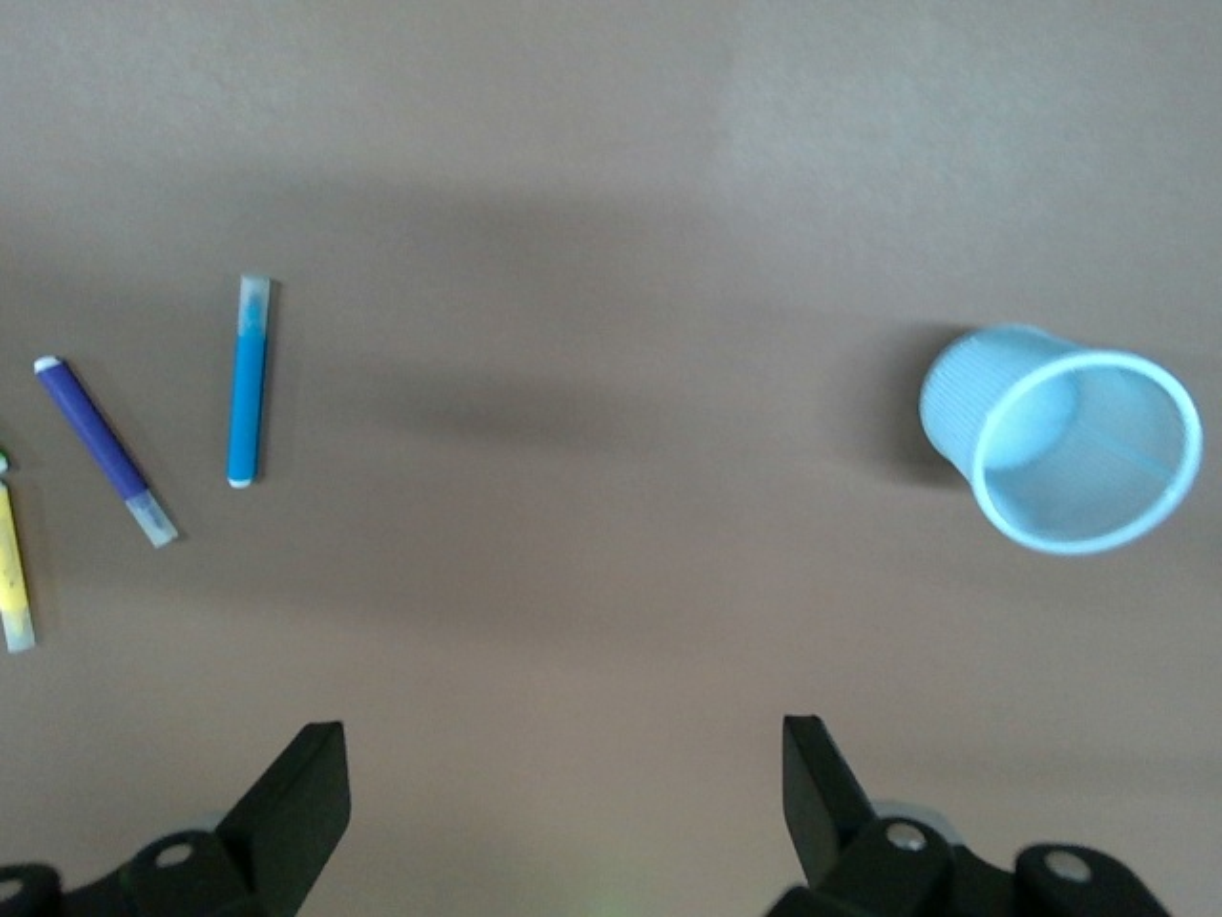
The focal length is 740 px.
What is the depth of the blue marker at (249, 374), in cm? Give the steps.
Real size: about 13.1 cm
Edge pixels: (240, 488), (257, 277)
Apparent size = sqrt((257 - 240)^2 + (488 - 277)^2) = 212 px
Depth = focal length * real size / apparent size = 740 * 13.1 / 212 = 45.7 cm
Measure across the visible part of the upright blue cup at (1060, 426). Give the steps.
Real size: about 9.1 cm
Edge pixels: (1030, 547), (1081, 346)
Apparent size = sqrt((1081 - 1030)^2 + (547 - 346)^2) = 207 px
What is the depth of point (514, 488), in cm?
44.9
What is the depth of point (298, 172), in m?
0.397
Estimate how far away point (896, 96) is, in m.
0.352
